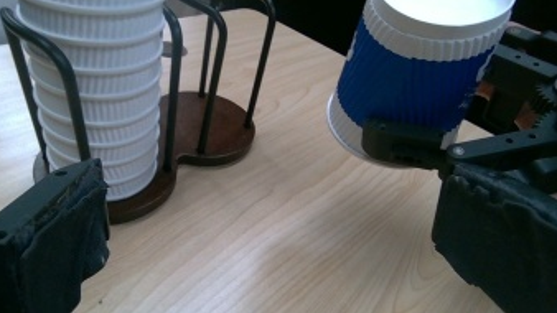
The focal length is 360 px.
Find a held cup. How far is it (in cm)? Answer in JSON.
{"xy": [419, 63], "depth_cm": 16.0}
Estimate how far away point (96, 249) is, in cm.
8.7
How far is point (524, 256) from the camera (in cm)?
6.8
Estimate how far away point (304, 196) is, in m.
0.310
